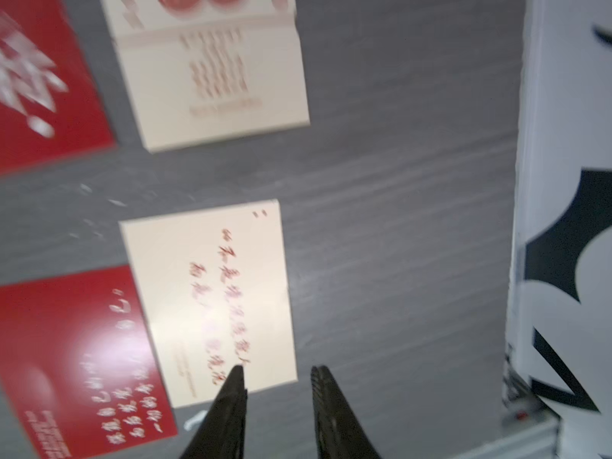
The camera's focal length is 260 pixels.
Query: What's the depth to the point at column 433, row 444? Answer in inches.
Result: 10.4 inches
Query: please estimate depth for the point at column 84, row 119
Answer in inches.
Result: 5.1 inches
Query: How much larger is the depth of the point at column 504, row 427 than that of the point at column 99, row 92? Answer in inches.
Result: 6.1 inches
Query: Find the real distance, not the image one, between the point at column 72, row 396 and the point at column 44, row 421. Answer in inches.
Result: 1.1 inches
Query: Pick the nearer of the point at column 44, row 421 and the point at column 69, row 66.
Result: the point at column 69, row 66
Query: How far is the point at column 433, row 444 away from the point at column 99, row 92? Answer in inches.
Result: 15.0 inches
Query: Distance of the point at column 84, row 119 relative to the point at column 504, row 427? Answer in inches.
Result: 17.3 inches
